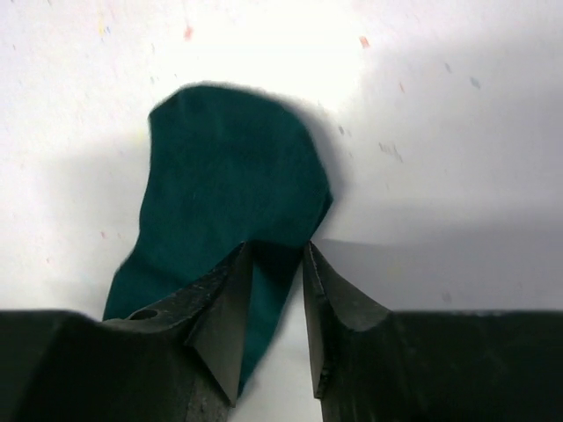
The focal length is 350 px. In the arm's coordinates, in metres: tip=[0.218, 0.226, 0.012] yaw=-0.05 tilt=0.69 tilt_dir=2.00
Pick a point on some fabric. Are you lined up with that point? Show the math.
Fabric: at (237, 176)
Where the gripper would land if it went straight down: (278, 250)
Offset right in the picture ≈ -0.018 m
Offset up in the picture ≈ 0.032 m
Picture right, in the arm's axes = (cos(yaw), sin(yaw)) = (cos(-0.05), sin(-0.05)) = (0.999, -0.050)
Picture up, in the arm's axes = (-sin(yaw), cos(yaw)) = (0.050, 0.999)
Move = offset right · picture right + offset up · picture up = -0.018 · (0.999, -0.050) + 0.032 · (0.050, 0.999) = (-0.016, 0.033) m
New position = tip + move = (0.218, 0.226) + (-0.016, 0.033) = (0.202, 0.259) m
Length of the move = √((-0.016)² + 0.033²) = 0.037 m
Lined up (within 0.02 m)? 0.037 ≥ 0.02, so no
